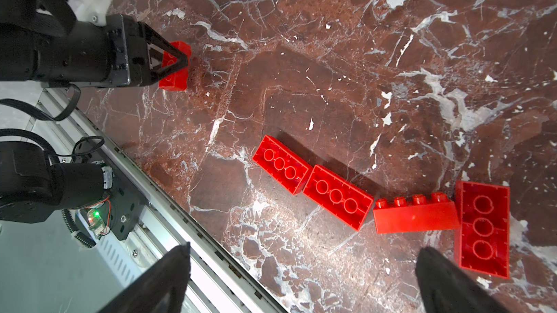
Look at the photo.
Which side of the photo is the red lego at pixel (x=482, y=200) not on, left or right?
left
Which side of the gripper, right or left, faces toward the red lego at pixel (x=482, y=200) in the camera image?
right
